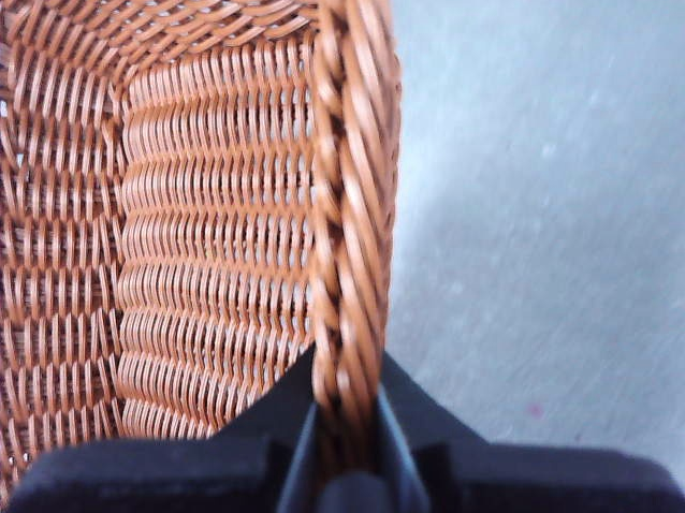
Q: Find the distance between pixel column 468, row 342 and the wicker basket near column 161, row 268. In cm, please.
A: It comes to 29.6 cm.
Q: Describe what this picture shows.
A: A close-up view shows an orange-brown woven wicker basket on a plain grey surface, with its thick braided rim between the dark jaws of a gripper.
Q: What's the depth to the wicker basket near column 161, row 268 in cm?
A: Its depth is about 23.4 cm.
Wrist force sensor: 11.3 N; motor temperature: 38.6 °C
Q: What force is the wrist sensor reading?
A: The wrist force sensor reads 11.3 N.
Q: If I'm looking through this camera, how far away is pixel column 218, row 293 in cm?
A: Somewhere near 21.3 cm.
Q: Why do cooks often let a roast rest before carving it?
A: Resting helps the meat hold on to its juices when it is cut.
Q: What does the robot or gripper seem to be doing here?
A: It seems to be gripping the basket by its rim, perhaps to move it.
